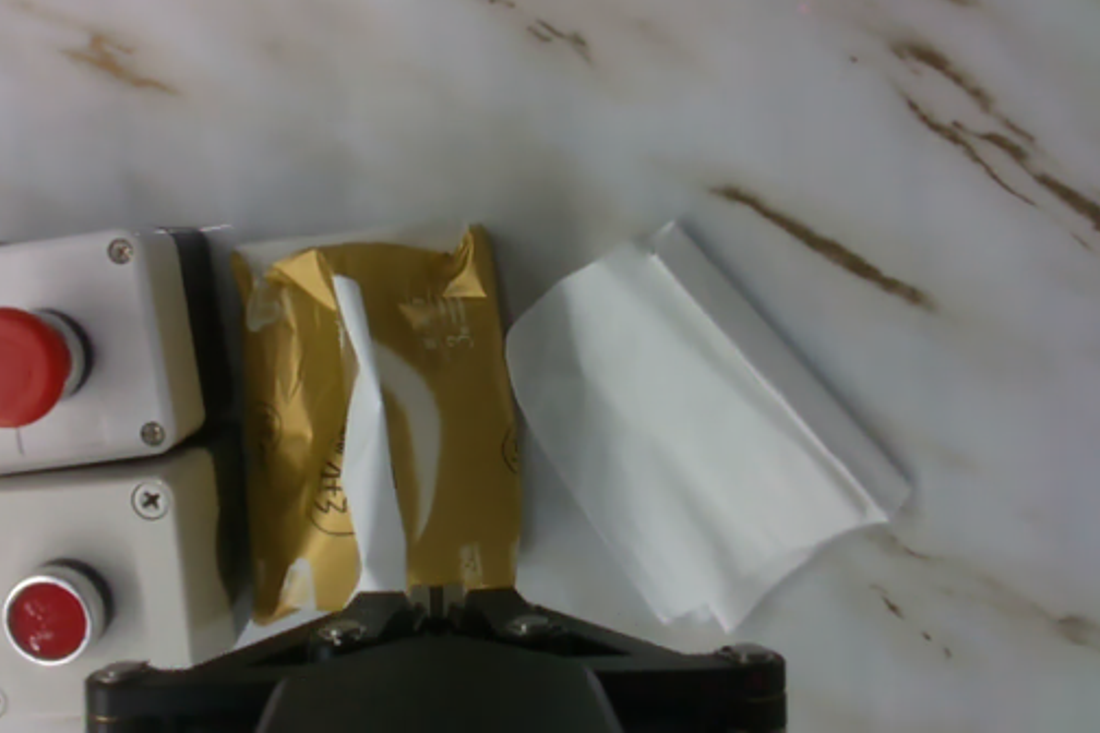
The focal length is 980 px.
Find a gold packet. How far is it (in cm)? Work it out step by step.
Pixel: (426, 275)
Endpoints: (248, 433), (514, 412)
Apparent span = sqrt((514 - 248)^2 + (433 - 412)^2) = 267 px
True span: about 9.3 cm
Distance = focal length * true span / apparent span = 980 * 9.3 / 267 = 34.1 cm
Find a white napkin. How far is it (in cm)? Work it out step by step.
Pixel: (716, 461)
Endpoints: (583, 269), (794, 568)
Apparent span = sqrt((794 - 583)^2 + (568 - 269)^2) = 366 px
True span: about 13.6 cm
Distance = focal length * true span / apparent span = 980 * 13.6 / 366 = 36.4 cm
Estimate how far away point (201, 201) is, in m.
0.367
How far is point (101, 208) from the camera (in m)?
0.369
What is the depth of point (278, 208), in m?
0.365
